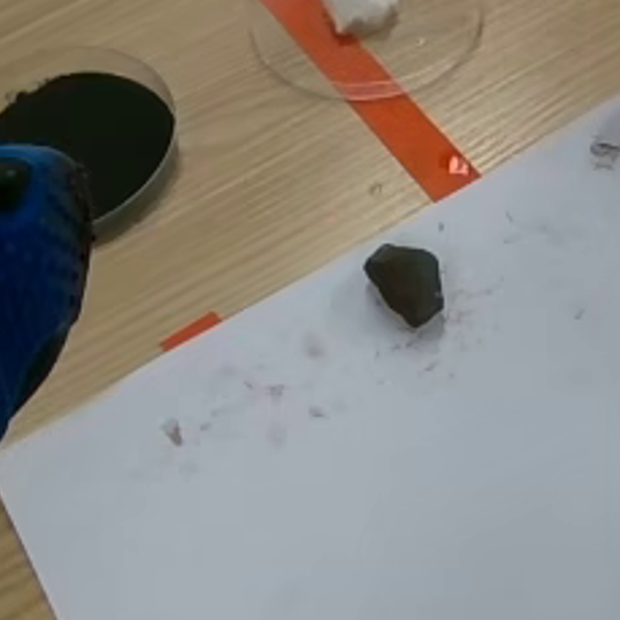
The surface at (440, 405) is 0.0cm above the table.
